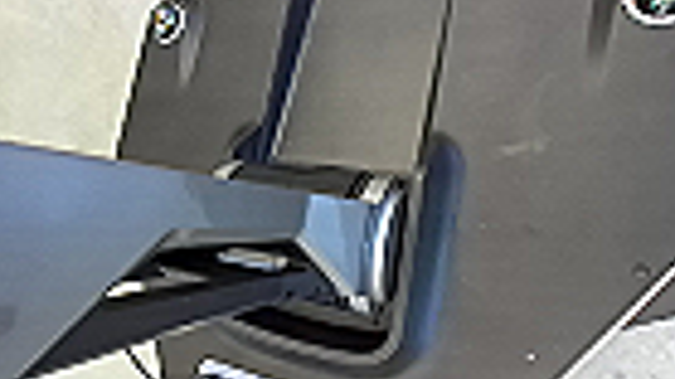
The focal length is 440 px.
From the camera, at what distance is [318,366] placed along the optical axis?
0.412 meters

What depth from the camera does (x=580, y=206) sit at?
0.368 m

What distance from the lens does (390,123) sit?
1.567 ft

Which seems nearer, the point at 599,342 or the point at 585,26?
the point at 599,342

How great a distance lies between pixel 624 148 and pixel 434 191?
0.156 meters

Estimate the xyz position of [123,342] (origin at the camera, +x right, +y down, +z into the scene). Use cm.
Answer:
(-8.6, 6.2, 17.3)

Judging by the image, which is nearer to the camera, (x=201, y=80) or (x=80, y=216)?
(x=80, y=216)

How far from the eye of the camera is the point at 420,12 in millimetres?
508

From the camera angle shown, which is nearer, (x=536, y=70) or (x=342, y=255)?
(x=342, y=255)

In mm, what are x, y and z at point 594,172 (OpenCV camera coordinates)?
(214, -14, 370)

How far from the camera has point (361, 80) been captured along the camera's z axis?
511 mm

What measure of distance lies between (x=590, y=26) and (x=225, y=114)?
383 mm

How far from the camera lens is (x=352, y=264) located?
0.322 m

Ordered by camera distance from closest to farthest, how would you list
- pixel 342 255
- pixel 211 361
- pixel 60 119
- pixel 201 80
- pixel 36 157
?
1. pixel 36 157
2. pixel 342 255
3. pixel 211 361
4. pixel 201 80
5. pixel 60 119

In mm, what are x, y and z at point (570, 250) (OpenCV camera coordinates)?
(192, 50, 363)

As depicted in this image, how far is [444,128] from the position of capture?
0.415m

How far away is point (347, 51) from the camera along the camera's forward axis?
530 mm

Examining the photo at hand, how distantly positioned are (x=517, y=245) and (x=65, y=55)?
114.8 cm

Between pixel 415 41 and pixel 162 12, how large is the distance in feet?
1.090

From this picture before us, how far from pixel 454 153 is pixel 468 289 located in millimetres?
123

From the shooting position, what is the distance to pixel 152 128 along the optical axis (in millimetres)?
570

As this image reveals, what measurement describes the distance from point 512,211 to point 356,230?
14.9 centimetres

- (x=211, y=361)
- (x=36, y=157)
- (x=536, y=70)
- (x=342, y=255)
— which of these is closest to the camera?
(x=36, y=157)
